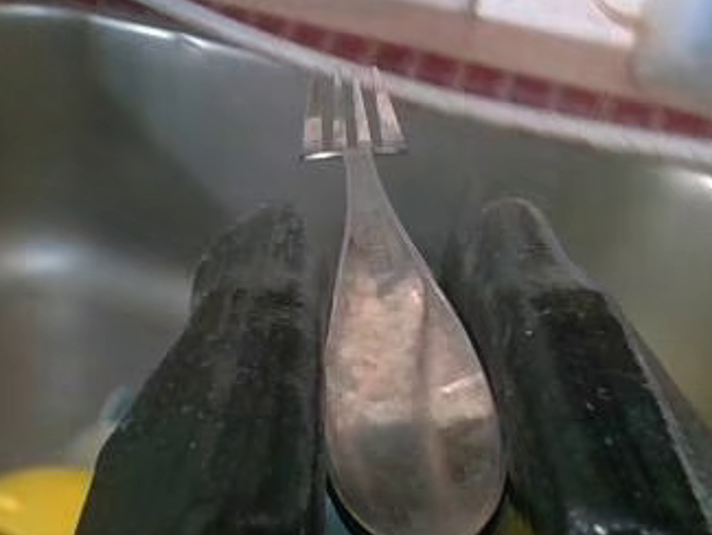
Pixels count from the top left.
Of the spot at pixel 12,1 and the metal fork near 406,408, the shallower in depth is the metal fork near 406,408.
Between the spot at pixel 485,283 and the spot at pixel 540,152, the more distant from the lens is the spot at pixel 540,152.
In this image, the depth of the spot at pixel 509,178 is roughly 34.6 cm.
